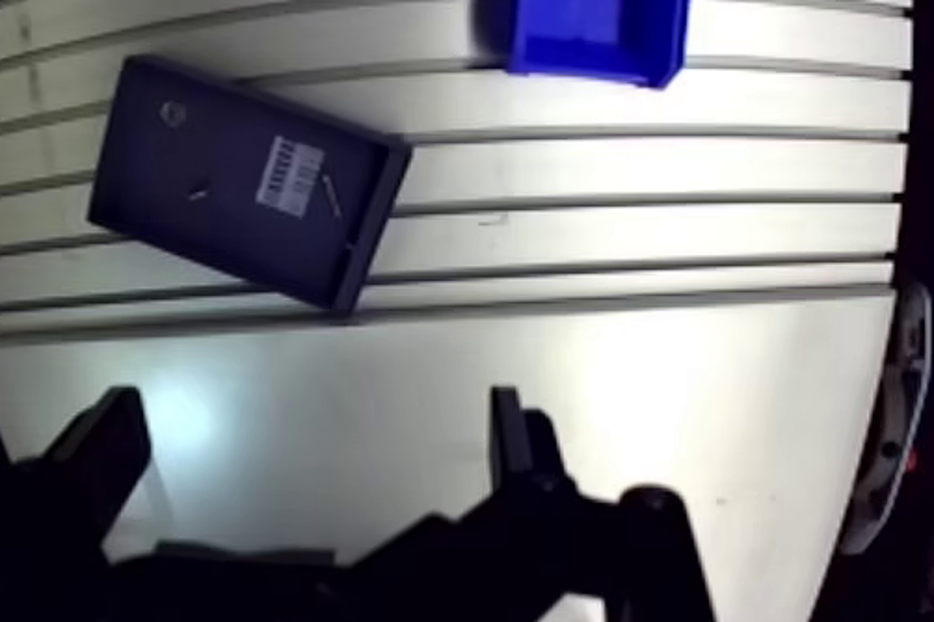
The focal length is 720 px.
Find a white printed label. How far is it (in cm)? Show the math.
Location: (294, 161)
Edges: (279, 209), (300, 143)
Apparent size = √((300 − 279)² + (209 − 143)²) = 69 px
Real size ≈ 4.9 cm
Depth = focal length × real size / apparent size = 720 × 4.9 / 69 = 51.1 cm
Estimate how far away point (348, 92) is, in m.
0.464
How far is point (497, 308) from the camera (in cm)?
52.5
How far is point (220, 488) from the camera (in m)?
0.582
